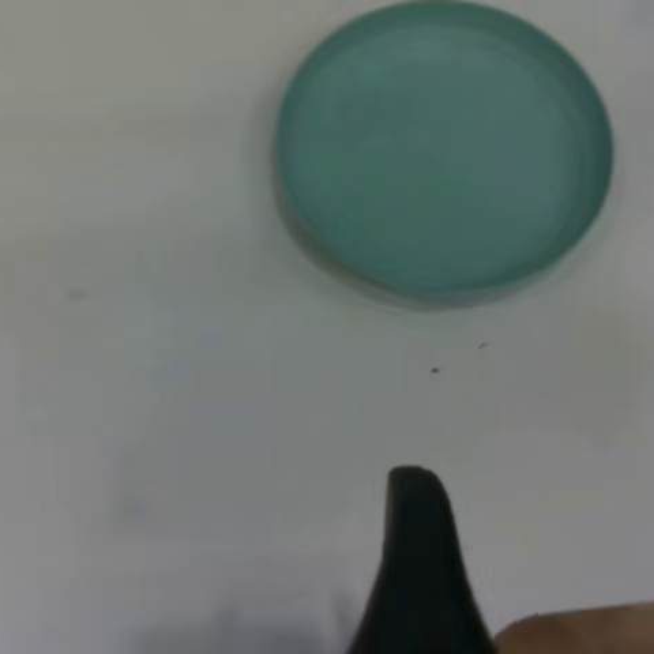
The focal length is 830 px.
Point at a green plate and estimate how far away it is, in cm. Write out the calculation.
Position in the image: (444, 136)
Endpoints: (284, 187), (604, 107)
Size in pixels = sqrt((604 - 284)^2 + (187 - 107)^2) = 330 px
Physical size: about 20.2 cm
Depth = focal length * physical size / size in pixels = 830 * 20.2 / 330 = 50.8 cm
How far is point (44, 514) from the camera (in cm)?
44.8
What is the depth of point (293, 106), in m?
0.516
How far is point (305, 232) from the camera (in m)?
0.503
